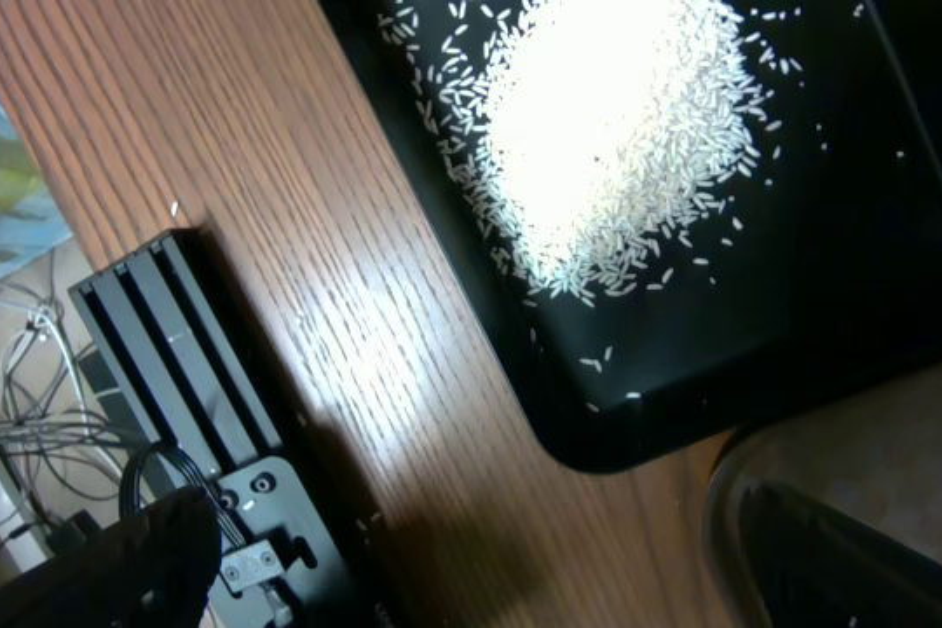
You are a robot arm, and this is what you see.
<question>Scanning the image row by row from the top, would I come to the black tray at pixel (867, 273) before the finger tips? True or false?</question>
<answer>true</answer>
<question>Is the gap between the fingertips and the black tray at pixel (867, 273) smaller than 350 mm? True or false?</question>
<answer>true</answer>
